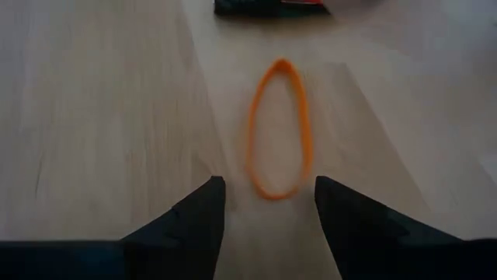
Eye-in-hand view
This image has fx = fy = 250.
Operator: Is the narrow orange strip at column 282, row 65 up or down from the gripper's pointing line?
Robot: It's up.
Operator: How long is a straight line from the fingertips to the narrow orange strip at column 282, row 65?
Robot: Looks like 3 in.
